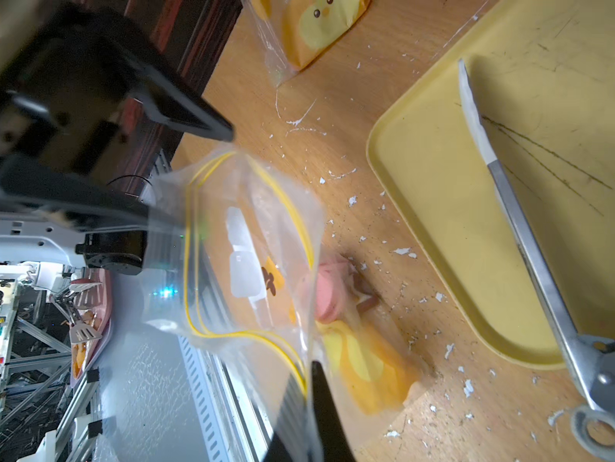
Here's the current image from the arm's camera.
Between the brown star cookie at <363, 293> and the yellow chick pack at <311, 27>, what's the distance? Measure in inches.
It's about 11.9 in.
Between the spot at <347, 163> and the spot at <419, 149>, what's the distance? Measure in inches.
It's about 2.9 in.
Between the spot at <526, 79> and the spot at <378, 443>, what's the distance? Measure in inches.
It's about 11.4 in.
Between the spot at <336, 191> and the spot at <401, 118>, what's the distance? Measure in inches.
It's about 3.6 in.
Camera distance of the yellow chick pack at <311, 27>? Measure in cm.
I'd say 31.9 cm.
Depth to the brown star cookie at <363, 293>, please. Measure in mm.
Depth: 245 mm.
